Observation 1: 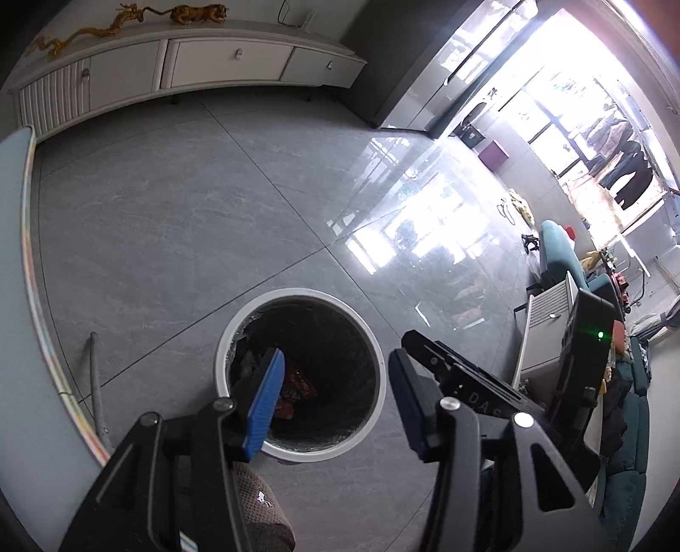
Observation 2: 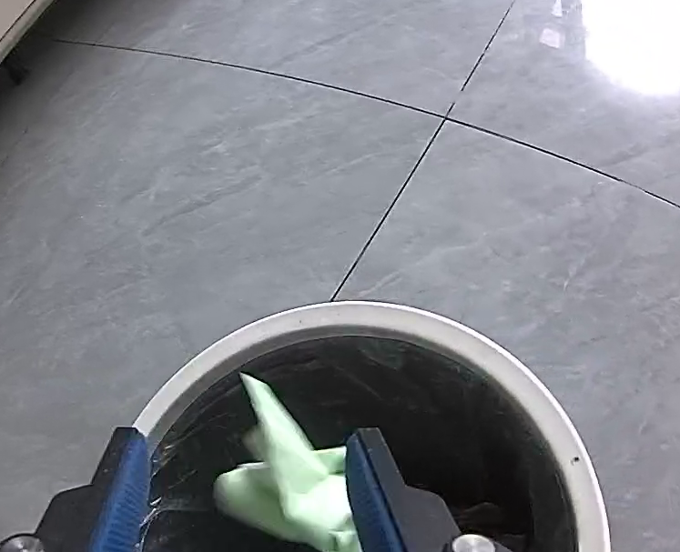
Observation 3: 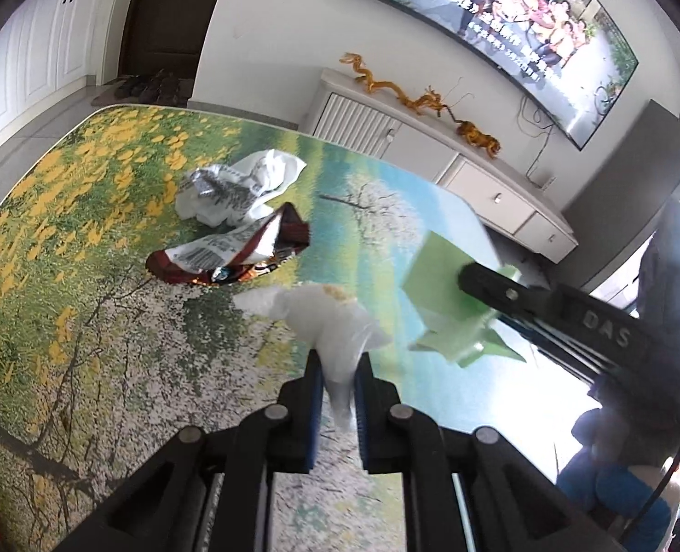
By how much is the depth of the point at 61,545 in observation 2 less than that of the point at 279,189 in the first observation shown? 760 millimetres
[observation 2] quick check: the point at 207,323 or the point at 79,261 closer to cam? the point at 207,323
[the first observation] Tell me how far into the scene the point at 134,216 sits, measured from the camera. 545 millimetres
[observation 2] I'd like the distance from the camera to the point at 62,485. 598 millimetres
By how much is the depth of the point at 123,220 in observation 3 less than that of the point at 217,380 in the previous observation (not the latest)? 133 millimetres
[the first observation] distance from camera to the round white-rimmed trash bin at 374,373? 391 millimetres
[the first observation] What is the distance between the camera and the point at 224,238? 658 millimetres
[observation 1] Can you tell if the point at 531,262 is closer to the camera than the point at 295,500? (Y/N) N
